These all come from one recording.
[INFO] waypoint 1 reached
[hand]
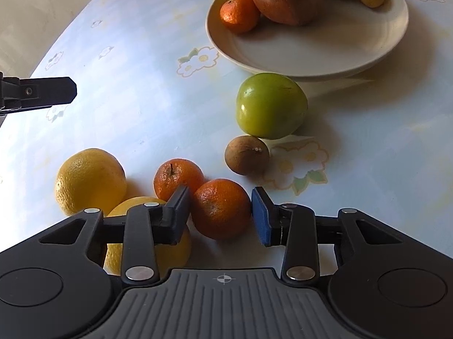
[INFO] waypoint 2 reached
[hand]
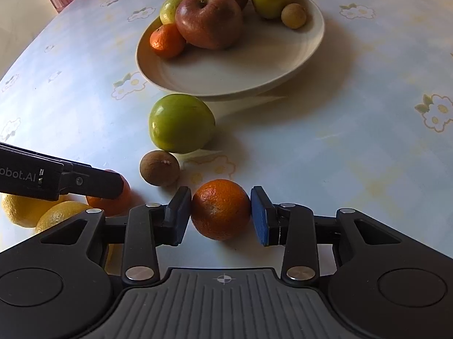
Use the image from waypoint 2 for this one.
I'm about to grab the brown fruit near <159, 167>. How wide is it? 1.2 inches
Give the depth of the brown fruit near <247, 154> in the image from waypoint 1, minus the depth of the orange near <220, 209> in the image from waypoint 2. 1.5 inches
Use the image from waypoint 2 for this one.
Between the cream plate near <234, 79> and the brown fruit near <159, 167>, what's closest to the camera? the brown fruit
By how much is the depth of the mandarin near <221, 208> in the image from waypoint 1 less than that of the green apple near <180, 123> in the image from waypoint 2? 2.3 inches
